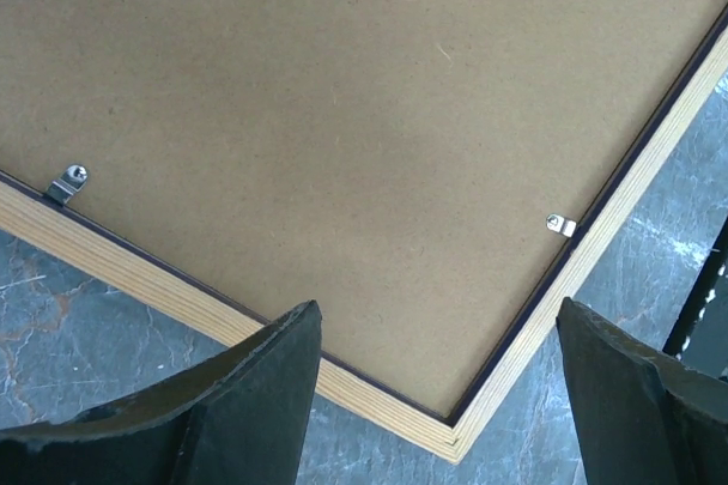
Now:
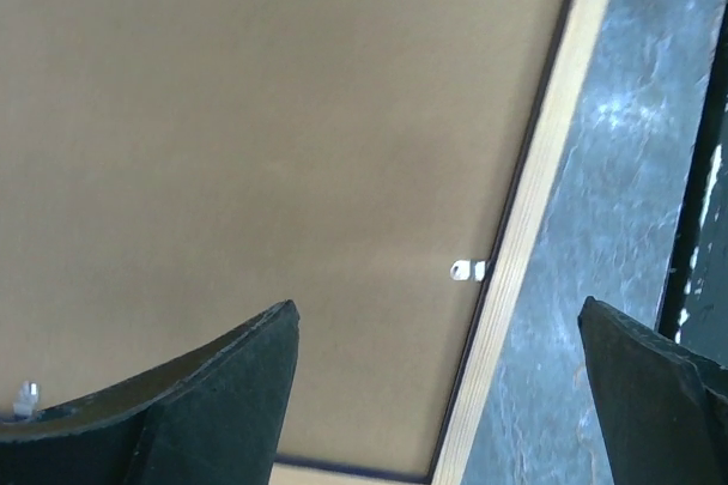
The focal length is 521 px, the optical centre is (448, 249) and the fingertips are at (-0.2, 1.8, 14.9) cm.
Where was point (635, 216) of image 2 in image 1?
[702, 191]
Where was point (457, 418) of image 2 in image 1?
[505, 362]
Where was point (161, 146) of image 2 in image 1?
out of view
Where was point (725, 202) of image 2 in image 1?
out of view
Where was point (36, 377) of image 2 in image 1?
[91, 164]
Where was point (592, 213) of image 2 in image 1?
[673, 176]
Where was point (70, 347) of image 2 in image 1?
[148, 142]
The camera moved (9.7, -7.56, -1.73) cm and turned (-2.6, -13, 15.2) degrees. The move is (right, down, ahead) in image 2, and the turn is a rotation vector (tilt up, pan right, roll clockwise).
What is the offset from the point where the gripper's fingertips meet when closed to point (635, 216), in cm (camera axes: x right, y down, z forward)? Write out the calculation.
Same point in image 1: (702, 191)
Lens distortion: small
Without the rotation = (702, 191) rotated by (2.6, 13, -15.2) degrees = (838, 64)
Shift in x = 838 − 635 = 203 px
Pixels from centre = 838 − 448 = 390 px
Depth = (focal length × move right − pixels from centre × move ahead) / shift = (521 × 9.7 − 390 × (-1.73)) / 203 = (5053.7 − (-674.7)) / 203 = 5728.4 / 203 = 28.2 cm
Right of the camera = (x − centre x) × depth / focal length = (635 − 448) × 28.2 / 521 = 10.1 cm
Down from the camera = (y − centre y) × depth / focal length = (216 − 249) × 28.2 / 521 = -1.8 cm
Offset = (right, down, depth) − fingertips = (10.1, -1.8, 28.2) − (-0.2, 1.8, 14.9) = (10.3, -3.6, 13.3) cm
Between the fingers? no
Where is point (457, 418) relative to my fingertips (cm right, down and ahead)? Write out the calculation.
Same point in image 1: (505, 362)
Lens distortion: small
Without the rotation = (505, 362) rotated by (2.6, 13, -15.2) degrees = (654, 308)
Shift in x = 654 − 457 = 197 px
Pixels from centre = 654 − 448 = 206 px
Depth = (focal length × move right − pixels from centre × move ahead) / shift = (521 × 9.7 − 206 × (-1.73)) / 197 = (5053.7 − (-356.38)) / 197 = 5410.08 / 197 = 27.5 cm
Right of the camera = (x − centre x) × depth / focal length = (457 − 448) × 27.5 / 521 = 0.5 cm
Down from the camera = (y − centre y) × depth / focal length = (418 − 249) × 27.5 / 521 = 8.9 cm
Offset = (right, down, depth) − fingertips = (0.5, 8.9, 27.5) − (-0.2, 1.8, 14.9) = (0.7, 7.1, 12.6) cm
Between the fingers? no
